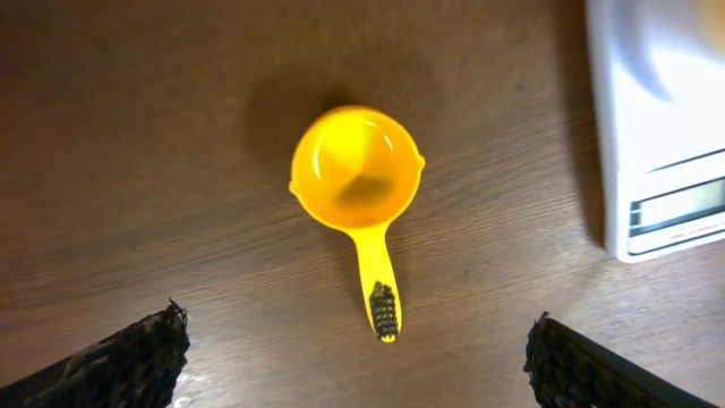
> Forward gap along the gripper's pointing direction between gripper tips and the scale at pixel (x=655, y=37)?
11.7 centimeters.
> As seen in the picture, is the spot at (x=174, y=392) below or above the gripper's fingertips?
The spot at (x=174, y=392) appears below the gripper's fingertips in the picture.
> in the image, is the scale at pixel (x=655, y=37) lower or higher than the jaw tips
In the image, the scale at pixel (x=655, y=37) appears higher than the jaw tips.
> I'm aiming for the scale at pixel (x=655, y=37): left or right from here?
It's right for the scale at pixel (x=655, y=37).
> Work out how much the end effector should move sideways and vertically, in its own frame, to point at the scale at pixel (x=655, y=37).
The gripper should go 13.8 centimeters to the right and 6.7 centimeters up.
